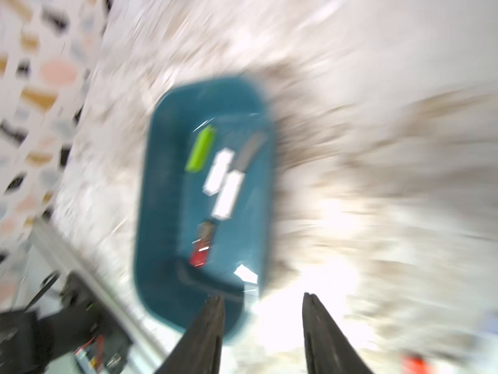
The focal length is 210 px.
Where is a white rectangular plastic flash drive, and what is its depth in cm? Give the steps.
Position in the image: (223, 157)
Edge pixels: (208, 195), (227, 148)
Apparent size = sqrt((227 - 208)^2 + (195 - 148)^2) = 51 px
Real size ≈ 6.5 cm
Depth = focal length * real size / apparent size = 210 * 6.5 / 51 = 26.8 cm
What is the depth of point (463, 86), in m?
0.184
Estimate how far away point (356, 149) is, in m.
0.215
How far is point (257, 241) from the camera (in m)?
0.247
